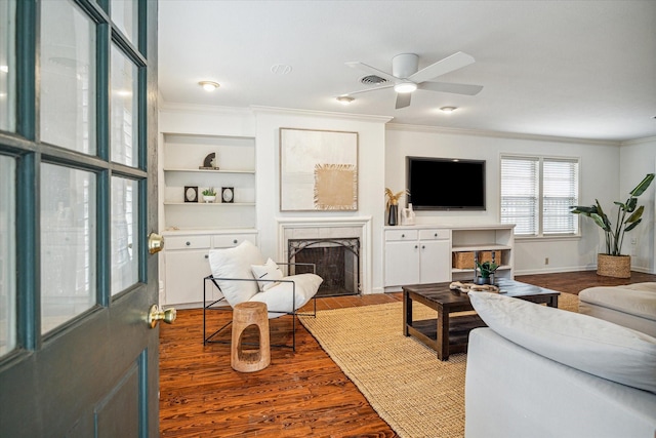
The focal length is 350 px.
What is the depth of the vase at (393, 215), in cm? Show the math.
Opposite edges: (393, 204), (392, 225)
Actual size ≈ 30.7 cm
Size in pixels = sqrt((393 - 392)^2 + (225 - 204)^2) = 21 px
Distance = focal length * actual size / size in pixels = 350 * 30.7 / 21 = 511.7 cm
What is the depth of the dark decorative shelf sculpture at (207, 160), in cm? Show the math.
Opposite edges: (198, 168), (218, 168)
Actual size ≈ 25.7 cm
Size in pixels = 218 - 198 = 20 px
Distance = focal length * actual size / size in pixels = 350 * 25.7 / 20 = 449.8 cm
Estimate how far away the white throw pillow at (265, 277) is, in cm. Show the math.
Opposite edges: (253, 264), (264, 291)
Actual size ≈ 25.7 cm
Size in pixels = sqrt((264 - 253)^2 + (291 - 264)^2) = 29 px
Distance = focal length * actual size / size in pixels = 350 * 25.7 / 29 = 310.2 cm
